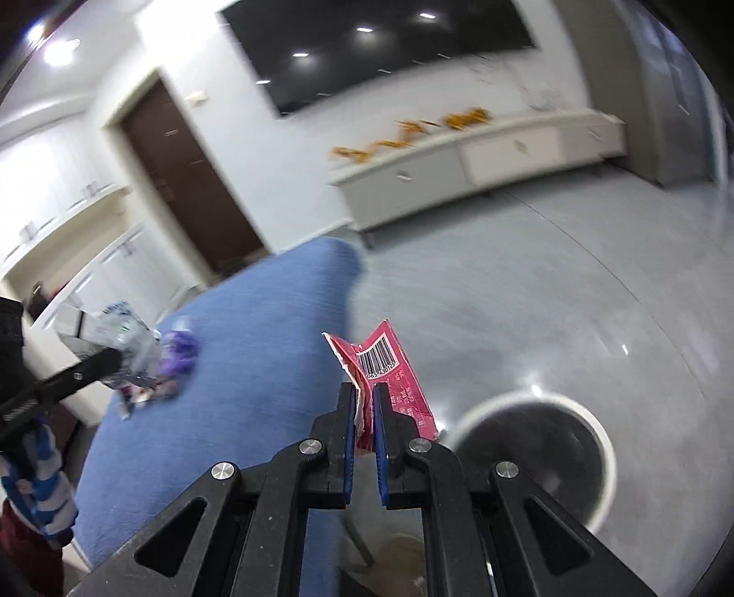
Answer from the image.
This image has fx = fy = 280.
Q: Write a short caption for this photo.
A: Gripper holding a crumpled pink packet
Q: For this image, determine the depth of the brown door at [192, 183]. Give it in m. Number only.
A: 1.90
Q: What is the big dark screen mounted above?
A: A long, low cabinet
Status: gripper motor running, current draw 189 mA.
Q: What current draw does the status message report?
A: The reported current draw is 189 mA.
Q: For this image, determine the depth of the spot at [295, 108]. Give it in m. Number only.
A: 1.11
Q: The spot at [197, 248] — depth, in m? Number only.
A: 2.31
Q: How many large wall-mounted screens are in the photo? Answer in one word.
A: One
